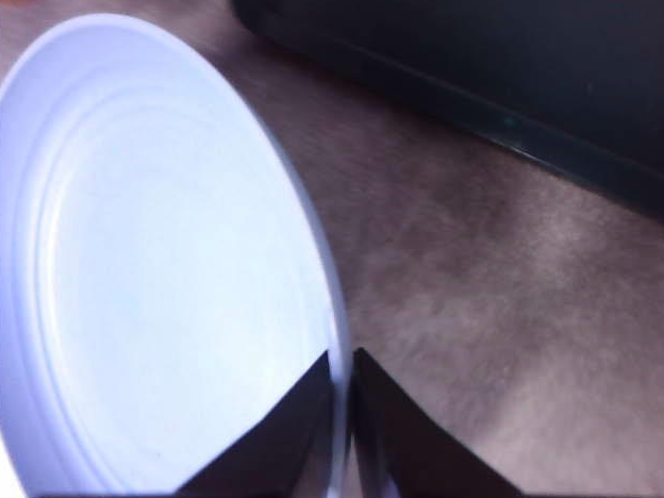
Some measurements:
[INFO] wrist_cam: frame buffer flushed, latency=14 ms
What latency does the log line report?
14 ms
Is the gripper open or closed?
The gripper looks closed on the rim of the plate.
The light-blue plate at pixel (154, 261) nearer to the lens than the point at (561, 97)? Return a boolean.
False
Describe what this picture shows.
A pale, bluish-white plate is held up close to the camera at the gripper's dark fingers, above a blurry brownish-grey surface with a dark object at the top right.
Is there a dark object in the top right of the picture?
Yes, there is a dark object in the top right.
